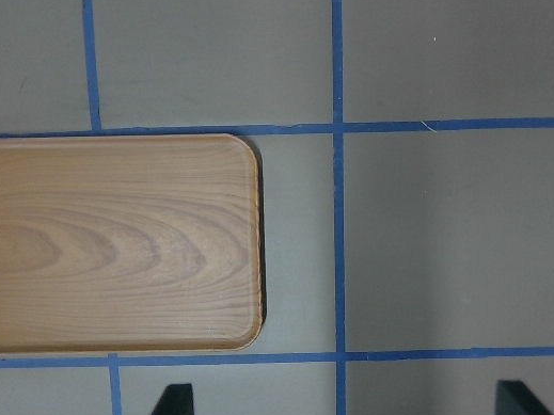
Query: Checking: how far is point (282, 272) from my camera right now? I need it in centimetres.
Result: Point (282, 272) sits about 51.5 centimetres away.
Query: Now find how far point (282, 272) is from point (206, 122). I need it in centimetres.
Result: roughly 17.2 centimetres
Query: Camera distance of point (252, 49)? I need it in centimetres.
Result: It's about 49.3 centimetres away.
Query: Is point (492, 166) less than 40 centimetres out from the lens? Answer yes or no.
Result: no
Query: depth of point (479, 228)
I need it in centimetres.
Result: Roughly 50.0 centimetres.
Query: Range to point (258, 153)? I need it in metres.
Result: Roughly 0.503 metres from the viewpoint.
